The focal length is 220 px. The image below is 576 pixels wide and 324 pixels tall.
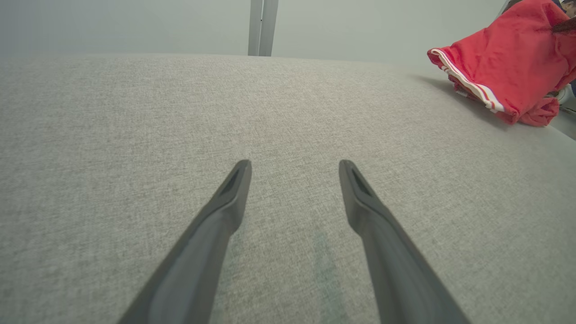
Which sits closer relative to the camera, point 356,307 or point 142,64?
point 356,307

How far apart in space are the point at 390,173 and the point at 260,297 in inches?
5.09

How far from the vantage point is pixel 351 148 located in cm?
18.4

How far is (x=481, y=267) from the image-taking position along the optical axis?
5.15 inches

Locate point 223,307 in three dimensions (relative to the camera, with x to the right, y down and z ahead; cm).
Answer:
(-2.7, 6.4, 9.1)

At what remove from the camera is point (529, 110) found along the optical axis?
1.045 ft

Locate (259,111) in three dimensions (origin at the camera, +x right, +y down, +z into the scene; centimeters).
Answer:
(-2.5, -4.0, 19.9)

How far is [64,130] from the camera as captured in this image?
14.0cm

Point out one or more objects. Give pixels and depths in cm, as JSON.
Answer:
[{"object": "garment", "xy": [508, 58], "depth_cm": 32.5}]

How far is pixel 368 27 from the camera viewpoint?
736 mm

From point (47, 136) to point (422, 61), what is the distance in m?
1.148

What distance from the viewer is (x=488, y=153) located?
23.4cm

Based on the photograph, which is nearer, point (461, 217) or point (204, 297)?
point (204, 297)

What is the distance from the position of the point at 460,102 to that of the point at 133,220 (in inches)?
17.23

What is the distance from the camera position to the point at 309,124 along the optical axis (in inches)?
7.82

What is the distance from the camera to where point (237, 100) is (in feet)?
0.680

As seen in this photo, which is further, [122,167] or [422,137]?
[422,137]

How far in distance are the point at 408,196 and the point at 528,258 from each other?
0.096 meters
